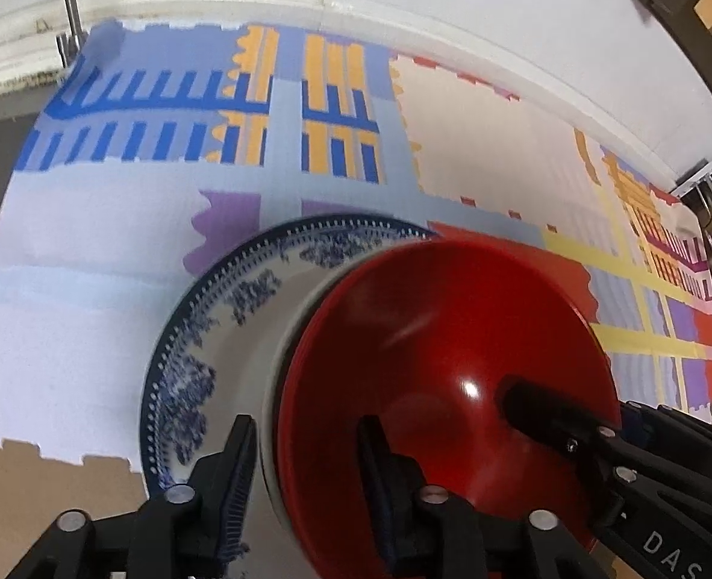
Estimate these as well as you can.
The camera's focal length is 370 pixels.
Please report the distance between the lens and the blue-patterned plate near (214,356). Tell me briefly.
Approximately 0.146 meters.

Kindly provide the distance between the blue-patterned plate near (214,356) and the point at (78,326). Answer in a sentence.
It's about 0.082 meters.

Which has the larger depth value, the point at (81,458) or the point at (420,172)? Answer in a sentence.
I'd go with the point at (420,172).

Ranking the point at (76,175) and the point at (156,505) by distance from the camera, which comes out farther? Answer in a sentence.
The point at (76,175) is further.

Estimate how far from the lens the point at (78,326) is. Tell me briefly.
Looks like 0.149 meters.

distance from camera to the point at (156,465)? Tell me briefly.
Close to 0.115 meters.

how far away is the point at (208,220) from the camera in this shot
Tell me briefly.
0.198 meters, roughly.

